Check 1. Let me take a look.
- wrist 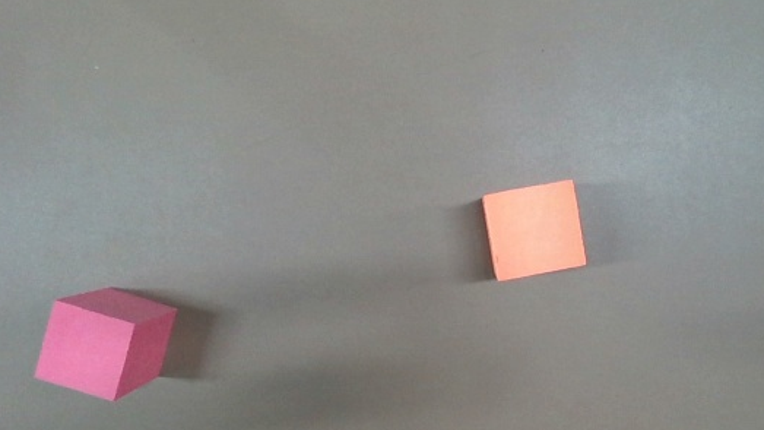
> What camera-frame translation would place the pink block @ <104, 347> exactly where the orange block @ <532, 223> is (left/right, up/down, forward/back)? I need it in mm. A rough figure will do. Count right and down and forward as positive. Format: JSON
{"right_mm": 299, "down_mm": -86, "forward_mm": -12}
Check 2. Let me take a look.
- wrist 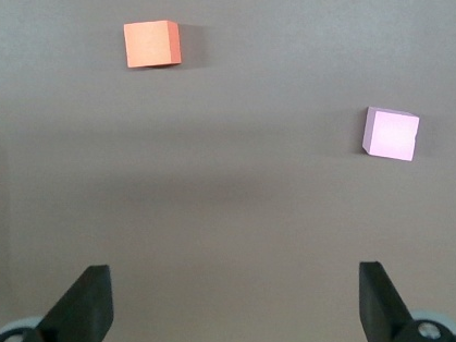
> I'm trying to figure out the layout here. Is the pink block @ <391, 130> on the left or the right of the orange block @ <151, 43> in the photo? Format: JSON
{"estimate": "right"}
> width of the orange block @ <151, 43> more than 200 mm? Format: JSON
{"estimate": false}
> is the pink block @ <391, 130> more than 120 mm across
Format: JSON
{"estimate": false}
